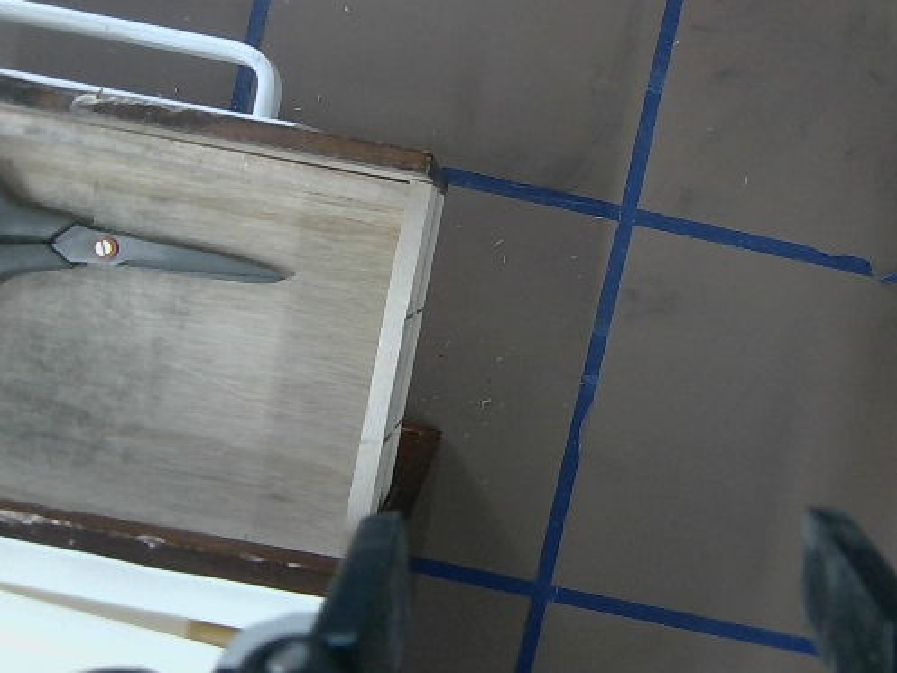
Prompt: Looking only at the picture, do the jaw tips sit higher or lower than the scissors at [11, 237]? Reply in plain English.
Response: In the picture, the jaw tips appear lower than the scissors at [11, 237].

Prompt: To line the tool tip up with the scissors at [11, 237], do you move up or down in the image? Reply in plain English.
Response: Seen from the hand camera, aiming at the scissors at [11, 237] calls for a shift up.

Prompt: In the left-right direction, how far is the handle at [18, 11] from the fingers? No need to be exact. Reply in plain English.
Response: The arm's lateral step to align the jaws with the handle at [18, 11] is 24cm left.

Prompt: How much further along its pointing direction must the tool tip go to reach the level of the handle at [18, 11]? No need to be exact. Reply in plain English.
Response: The remaining forward travel before the fingers are even with the handle at [18, 11] is 21cm.

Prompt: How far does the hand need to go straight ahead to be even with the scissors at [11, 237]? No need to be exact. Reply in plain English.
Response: The remaining forward travel before the fingers are even with the scissors at [11, 237] is 22cm.

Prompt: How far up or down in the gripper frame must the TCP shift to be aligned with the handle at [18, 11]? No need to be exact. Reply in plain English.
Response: Measured in the wrist cam image, the handle at [18, 11]'s vertical distance from the end effector's aim line is 14cm up.

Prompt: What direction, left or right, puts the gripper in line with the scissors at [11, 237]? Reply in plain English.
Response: Relative to the end effector, the scissors at [11, 237] falls on the left.

